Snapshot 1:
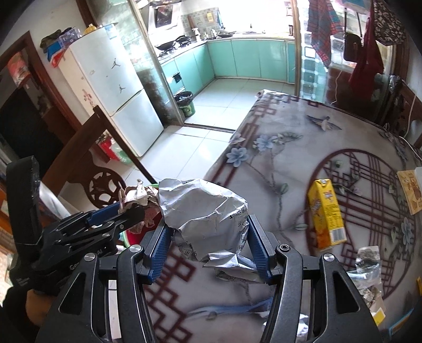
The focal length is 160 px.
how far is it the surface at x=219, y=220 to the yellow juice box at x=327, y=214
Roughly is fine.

24 cm.

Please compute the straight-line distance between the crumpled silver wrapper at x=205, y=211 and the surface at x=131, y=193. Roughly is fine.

11 cm.

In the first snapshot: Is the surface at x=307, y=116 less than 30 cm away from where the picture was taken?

No.

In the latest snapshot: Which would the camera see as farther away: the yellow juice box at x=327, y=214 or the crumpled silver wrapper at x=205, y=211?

The yellow juice box.

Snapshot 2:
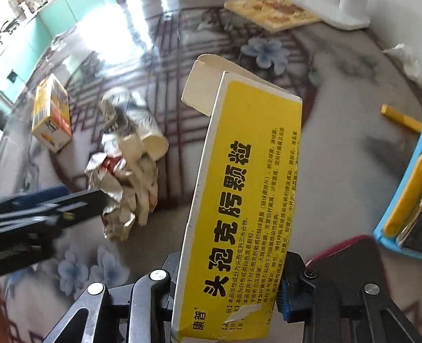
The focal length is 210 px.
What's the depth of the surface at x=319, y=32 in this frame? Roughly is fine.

29 cm.

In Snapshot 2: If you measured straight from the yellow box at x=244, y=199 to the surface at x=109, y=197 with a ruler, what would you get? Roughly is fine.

12 cm.

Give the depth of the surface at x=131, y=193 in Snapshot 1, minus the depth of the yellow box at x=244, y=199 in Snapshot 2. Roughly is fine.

9 cm.

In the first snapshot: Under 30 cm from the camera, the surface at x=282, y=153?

No.

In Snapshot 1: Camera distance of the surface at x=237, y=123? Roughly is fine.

169 cm.

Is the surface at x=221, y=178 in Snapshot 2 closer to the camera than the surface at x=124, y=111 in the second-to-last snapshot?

Yes.

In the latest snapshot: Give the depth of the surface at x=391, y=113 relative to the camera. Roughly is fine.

20 cm.

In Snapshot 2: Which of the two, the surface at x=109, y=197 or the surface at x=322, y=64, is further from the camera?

The surface at x=322, y=64.

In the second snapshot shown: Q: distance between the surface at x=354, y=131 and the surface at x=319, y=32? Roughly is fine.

23 cm.

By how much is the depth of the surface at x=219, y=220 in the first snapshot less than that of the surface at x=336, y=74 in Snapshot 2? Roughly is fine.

14 cm.

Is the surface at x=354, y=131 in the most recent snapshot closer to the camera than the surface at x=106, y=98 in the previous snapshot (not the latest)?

Yes.

